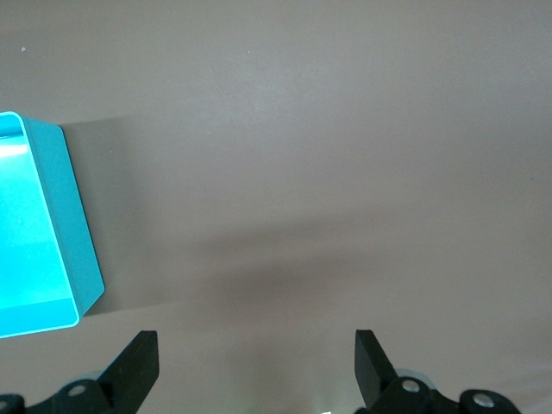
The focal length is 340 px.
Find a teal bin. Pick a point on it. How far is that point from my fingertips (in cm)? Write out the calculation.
Where the fingertips would meet: at (257, 337), depth: about 16.4 cm
Teal bin: at (50, 276), depth: about 60.2 cm
Forward = object depth - fingertip depth = 60.2 - 16.4 = 43.8 cm
Right of the fingertips: about -40.4 cm
Down from the fingertips: about 5.7 cm
Distance = sqrt(forward^2 + right^2 + down^2) = sqrt(43.8^2 + (-40.4)^2 + 5.7^2) = 59.9 cm
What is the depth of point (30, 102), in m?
0.544
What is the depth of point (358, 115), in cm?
56.2
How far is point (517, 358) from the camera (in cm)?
66.2
